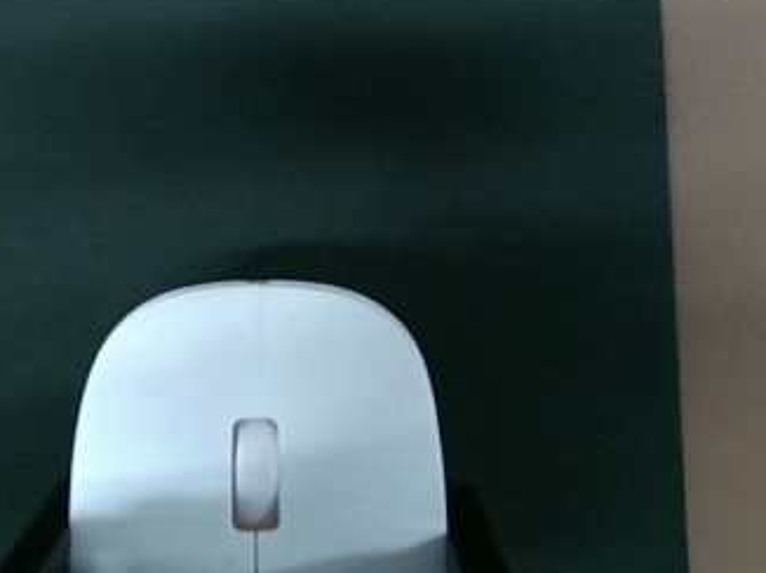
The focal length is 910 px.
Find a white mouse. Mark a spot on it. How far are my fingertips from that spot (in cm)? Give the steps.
Where the fingertips would meet: pixel (265, 525), depth ≈ 16.4 cm
White mouse: pixel (259, 470), depth ≈ 14.5 cm
Ahead = object depth - fingertip depth = 14.5 - 16.4 = -1.9 cm
Right of the fingertips ≈ 0.0 cm
Down from the fingertips ≈ -1.6 cm
Total distance = √(ahead² + right² + down²) = √((-1.9)² + 0.0² + (-1.6)²) = 2.5 cm
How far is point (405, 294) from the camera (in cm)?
18.6
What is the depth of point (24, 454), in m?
0.20
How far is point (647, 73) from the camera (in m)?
0.17
